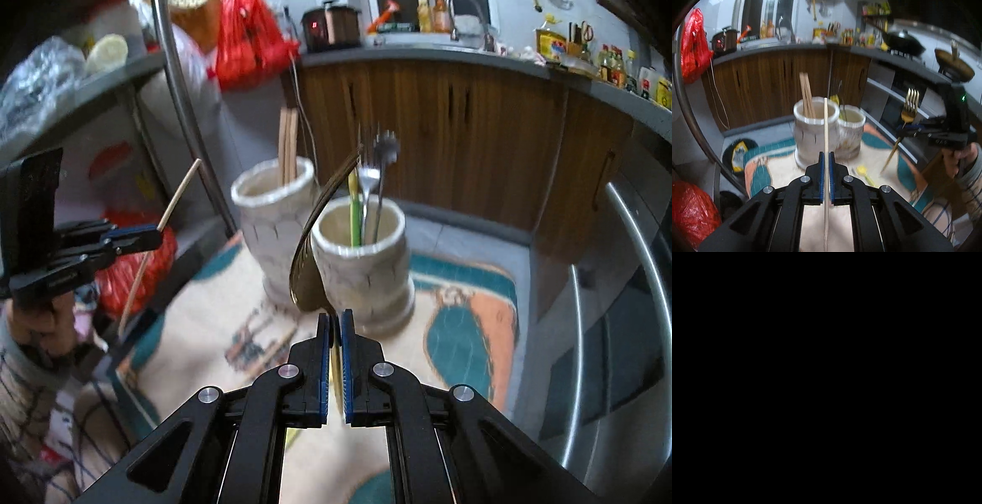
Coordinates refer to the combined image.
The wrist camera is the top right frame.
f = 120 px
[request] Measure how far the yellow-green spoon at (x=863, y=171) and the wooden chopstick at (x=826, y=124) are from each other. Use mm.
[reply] 208
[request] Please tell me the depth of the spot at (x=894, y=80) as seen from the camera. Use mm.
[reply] 514
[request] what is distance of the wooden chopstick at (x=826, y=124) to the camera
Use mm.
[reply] 142
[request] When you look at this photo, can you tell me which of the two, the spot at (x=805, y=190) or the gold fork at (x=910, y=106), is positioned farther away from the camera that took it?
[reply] gold fork at (x=910, y=106)
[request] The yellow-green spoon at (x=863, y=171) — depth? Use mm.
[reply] 284
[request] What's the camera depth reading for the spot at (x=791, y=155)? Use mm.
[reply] 310
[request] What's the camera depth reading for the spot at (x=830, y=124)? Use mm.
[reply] 199
